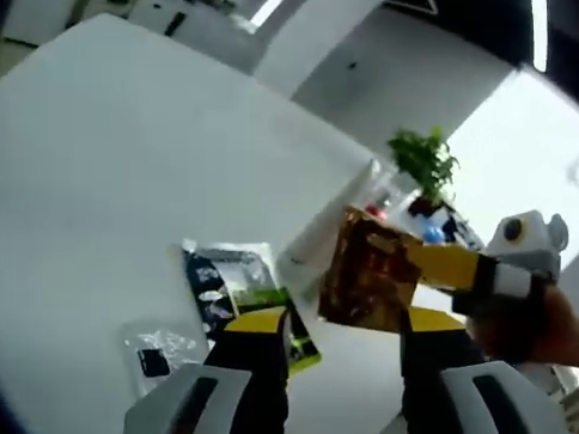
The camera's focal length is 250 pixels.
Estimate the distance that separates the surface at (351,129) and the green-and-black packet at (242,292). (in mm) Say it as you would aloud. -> two thousand nine hundred twenty-three millimetres
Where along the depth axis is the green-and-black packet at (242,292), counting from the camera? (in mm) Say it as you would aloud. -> two hundred fifty-seven millimetres
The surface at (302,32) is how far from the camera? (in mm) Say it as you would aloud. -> two thousand one hundred fifty-three millimetres
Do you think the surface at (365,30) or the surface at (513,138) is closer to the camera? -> the surface at (513,138)
